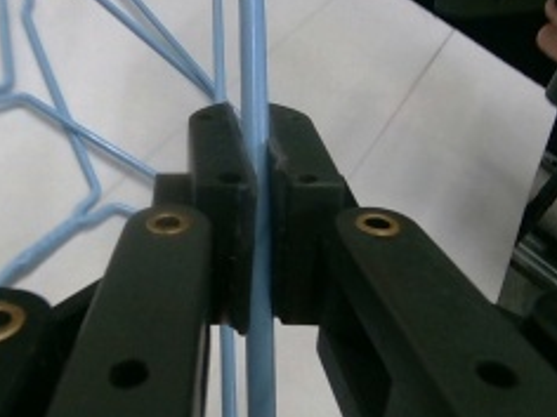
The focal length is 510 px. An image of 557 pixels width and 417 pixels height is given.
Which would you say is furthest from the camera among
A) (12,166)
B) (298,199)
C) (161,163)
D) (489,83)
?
(489,83)

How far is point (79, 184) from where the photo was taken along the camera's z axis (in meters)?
0.24

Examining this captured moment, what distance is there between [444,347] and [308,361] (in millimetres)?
193

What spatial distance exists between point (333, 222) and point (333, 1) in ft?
1.20

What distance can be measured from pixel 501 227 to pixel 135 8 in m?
0.27

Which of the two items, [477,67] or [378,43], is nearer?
[378,43]

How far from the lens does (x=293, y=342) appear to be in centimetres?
24.5

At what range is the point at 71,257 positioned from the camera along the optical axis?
21.9cm

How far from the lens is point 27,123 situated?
0.24 meters

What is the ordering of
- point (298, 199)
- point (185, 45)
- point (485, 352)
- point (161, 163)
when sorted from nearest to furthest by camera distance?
point (485, 352)
point (298, 199)
point (161, 163)
point (185, 45)

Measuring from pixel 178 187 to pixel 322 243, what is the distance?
0.099 ft

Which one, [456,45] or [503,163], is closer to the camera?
[503,163]

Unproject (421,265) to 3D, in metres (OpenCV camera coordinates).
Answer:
(0.019, 0.008, 0.074)

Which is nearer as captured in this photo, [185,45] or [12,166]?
[12,166]

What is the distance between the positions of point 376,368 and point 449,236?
0.852 ft

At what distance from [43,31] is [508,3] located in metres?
0.23

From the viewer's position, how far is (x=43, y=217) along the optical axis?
0.730ft

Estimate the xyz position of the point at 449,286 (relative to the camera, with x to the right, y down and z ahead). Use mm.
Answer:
(22, 10, 70)

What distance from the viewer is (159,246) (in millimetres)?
74

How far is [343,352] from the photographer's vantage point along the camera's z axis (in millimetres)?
84

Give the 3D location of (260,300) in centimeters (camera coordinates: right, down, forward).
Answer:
(-0.4, 1.7, 9.4)

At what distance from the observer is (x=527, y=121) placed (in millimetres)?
422

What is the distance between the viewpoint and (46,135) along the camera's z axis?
24.4 cm
